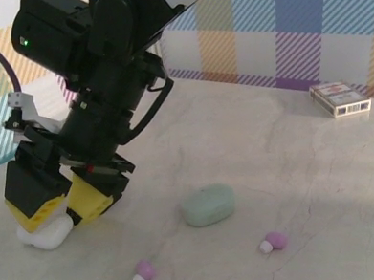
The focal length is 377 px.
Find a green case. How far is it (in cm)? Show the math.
Position in the image: (208, 204)
Opposite edges: (183, 215), (234, 195)
Size in the image = √((234 − 183)² + (215 − 195)²) = 55 px
Actual size ≈ 6.0 cm
Distance = focal length × actual size ÷ size in the image = 377 × 6.0 ÷ 55 = 41.1 cm
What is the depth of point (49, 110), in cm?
66.7
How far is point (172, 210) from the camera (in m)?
0.435
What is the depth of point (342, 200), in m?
0.416
